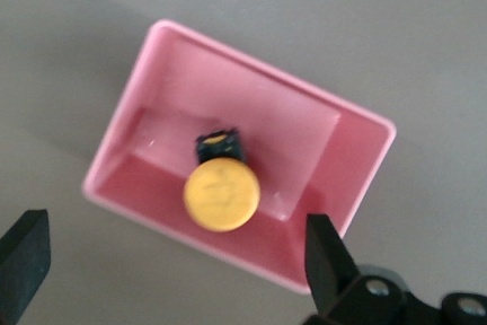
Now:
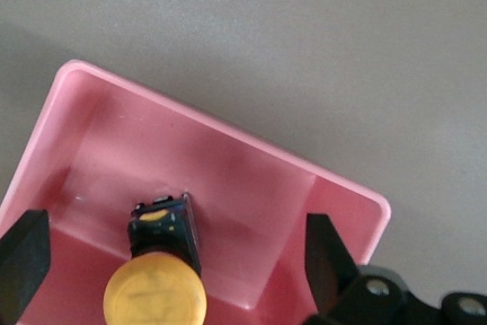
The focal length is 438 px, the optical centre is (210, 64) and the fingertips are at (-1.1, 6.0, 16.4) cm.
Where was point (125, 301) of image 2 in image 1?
[201, 191]
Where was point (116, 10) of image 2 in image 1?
out of view
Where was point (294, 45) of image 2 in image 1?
[324, 11]
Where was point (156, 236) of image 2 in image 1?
[216, 154]
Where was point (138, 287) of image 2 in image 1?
[210, 180]
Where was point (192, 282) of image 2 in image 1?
[249, 177]
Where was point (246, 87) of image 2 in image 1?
[285, 43]
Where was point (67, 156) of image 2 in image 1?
[148, 97]
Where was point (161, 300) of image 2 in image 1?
[227, 190]
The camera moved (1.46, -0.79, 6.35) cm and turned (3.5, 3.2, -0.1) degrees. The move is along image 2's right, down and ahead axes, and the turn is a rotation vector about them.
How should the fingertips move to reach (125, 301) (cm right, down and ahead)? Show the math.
Same point in image 1: (201, 191)
Lens distortion: small
With the camera's turn undone = (201, 191) rotated by (-3.5, -3.2, 0.1) degrees = (176, 221)
Shift in y = 221 - 301 = -80 px
Pixels from centre = 221 - 64 = 157 px
Depth = (focal length * move down - pixels from centre * move ahead) / shift = (438 * (-0.79) - 157 * 6.35) / (-80) = (-346.02 - 996.95) / (-80) = -1342.97 / (-80) = 16.8 cm
Right of the camera = (x - centre x) * depth / focal length = (125 - 210) * 16.8 / 438 = -3.3 cm
Down from the camera = (y - centre y) * depth / focal length = (301 - 64) * 16.8 / 438 = 9.1 cm
Offset = (right, down, depth) - fingertips = (-3.3, 9.1, 16.8) - (-1.1, 6.0, 16.4) = (-2.2, 3.1, 0.4) cm
If I closed now, would that point be between the fingertips? no
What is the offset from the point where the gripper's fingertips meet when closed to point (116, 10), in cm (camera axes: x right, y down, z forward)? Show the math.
Same point in image 1: out of view, so can't triangulate
Depth by eye ≈ 23.7 cm
Right of the camera = (x - centre x) * depth / focal length = (116 - 210) * 23.7 / 438 = -5.1 cm
Down from the camera = (y - centre y) * depth / focal length = (10 - 64) * 23.7 / 438 = -2.9 cm
Offset = (right, down, depth) - fingertips = (-5.1, -2.9, 23.7) - (-1.1, 6.0, 16.4) = (-4.0, -8.9, 7.3) cm
If I closed now, would that point be between the fingertips? no
